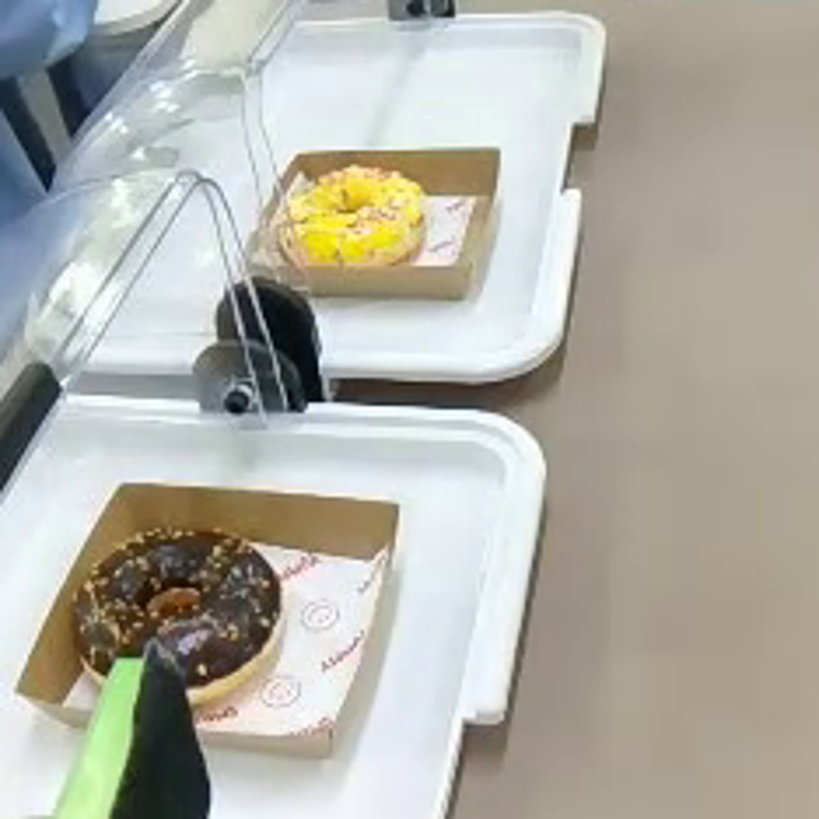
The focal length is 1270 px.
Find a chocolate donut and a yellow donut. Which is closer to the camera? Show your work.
Chocolate donut: at (197, 593), depth ≈ 54.2 cm
Yellow donut: at (362, 218), depth ≈ 76.8 cm
Comparison: 54.2 < 76.8
Answer: chocolate donut
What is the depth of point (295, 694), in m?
0.516
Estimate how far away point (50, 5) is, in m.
0.813
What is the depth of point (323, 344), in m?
0.699
